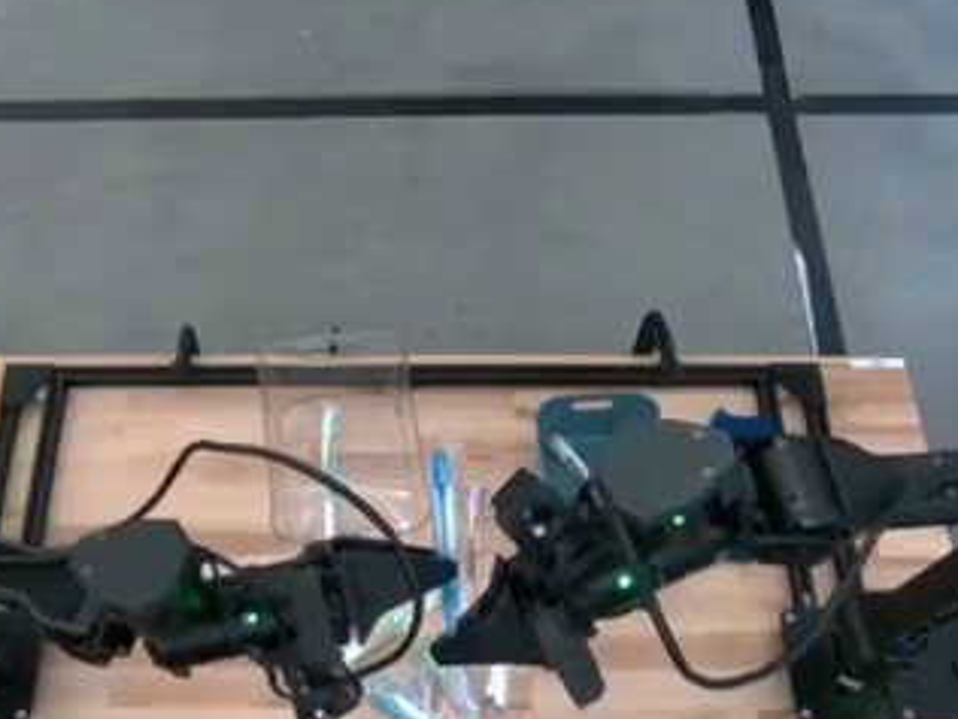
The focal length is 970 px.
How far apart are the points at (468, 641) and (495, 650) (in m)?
0.019
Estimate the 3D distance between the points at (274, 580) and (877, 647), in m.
0.578
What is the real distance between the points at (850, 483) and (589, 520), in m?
0.158
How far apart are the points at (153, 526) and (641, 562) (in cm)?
29.9
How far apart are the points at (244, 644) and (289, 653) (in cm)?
3.1
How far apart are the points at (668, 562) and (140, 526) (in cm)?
32.4
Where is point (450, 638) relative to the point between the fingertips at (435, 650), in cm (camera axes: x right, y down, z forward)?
1.0, -1.0, -1.2
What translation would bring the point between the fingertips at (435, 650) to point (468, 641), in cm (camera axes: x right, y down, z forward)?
2.1, -0.9, -1.9
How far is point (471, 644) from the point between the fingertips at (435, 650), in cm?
3.1
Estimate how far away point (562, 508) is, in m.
0.570
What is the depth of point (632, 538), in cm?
60.4
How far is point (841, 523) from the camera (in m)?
0.571
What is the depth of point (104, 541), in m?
0.579
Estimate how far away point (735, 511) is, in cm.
56.8
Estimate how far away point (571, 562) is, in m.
0.599
